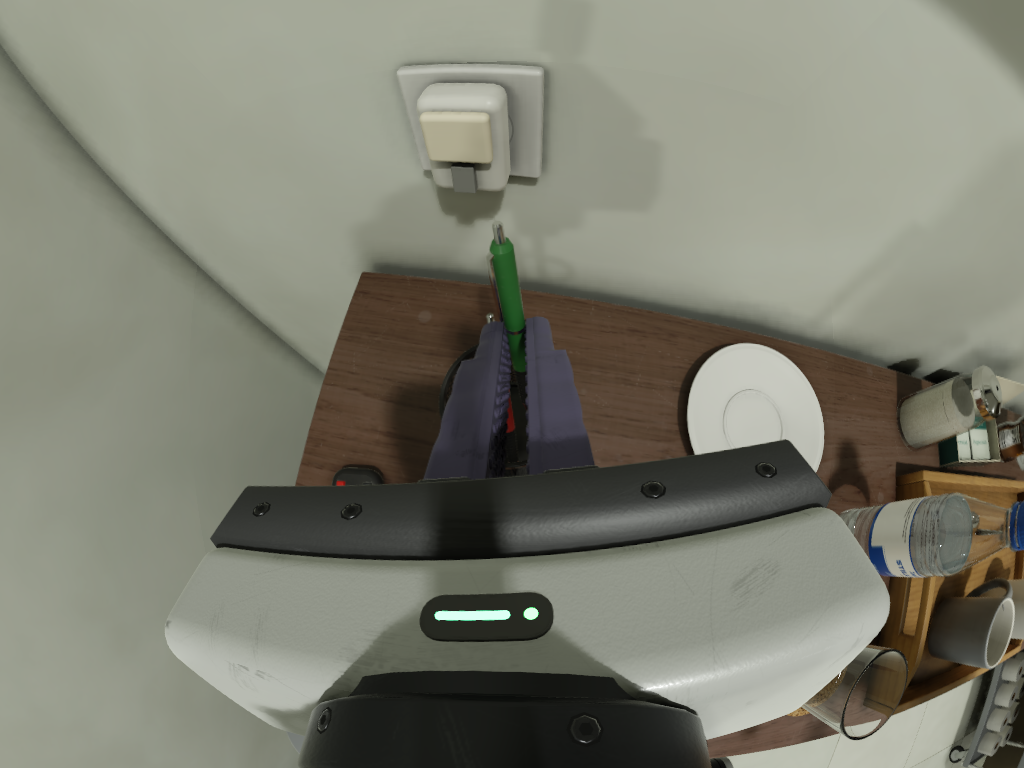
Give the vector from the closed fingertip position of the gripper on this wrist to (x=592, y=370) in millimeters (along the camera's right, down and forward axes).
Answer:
(67, 10, 146)

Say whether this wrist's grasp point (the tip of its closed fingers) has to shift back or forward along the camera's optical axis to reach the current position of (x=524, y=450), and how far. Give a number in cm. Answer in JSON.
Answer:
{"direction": "forward", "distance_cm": 12.2}

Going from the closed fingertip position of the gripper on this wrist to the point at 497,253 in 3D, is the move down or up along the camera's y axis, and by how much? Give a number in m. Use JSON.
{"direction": "up", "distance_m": 0.030}

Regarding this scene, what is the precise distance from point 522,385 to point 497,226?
0.338ft

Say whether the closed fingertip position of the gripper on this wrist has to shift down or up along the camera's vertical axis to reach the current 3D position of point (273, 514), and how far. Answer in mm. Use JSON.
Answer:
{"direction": "down", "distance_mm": 50}

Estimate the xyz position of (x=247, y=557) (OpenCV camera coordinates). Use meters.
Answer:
(-0.052, 0.034, 0.064)

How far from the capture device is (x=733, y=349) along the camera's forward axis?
0.33 metres

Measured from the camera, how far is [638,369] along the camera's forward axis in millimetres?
352

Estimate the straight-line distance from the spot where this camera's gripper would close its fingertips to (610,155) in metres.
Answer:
0.14

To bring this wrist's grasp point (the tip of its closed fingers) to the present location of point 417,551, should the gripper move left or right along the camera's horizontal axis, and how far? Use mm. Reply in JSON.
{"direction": "left", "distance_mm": 19}

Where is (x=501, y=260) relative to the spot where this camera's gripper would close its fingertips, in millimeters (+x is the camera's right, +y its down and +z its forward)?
(-7, -28, -47)

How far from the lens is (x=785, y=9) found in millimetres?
102

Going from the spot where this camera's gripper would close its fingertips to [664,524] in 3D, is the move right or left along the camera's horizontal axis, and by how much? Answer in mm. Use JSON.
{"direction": "right", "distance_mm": 22}

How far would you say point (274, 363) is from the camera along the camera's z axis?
687mm

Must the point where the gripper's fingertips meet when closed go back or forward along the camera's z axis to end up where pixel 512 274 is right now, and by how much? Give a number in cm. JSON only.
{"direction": "back", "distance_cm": 4.0}

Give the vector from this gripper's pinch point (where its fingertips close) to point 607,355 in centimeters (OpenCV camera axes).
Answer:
(8.2, -0.4, 15.0)

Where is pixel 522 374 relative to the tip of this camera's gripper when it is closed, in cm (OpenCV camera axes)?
(0.3, 1.6, 1.5)

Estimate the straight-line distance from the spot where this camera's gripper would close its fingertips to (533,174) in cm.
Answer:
12.3
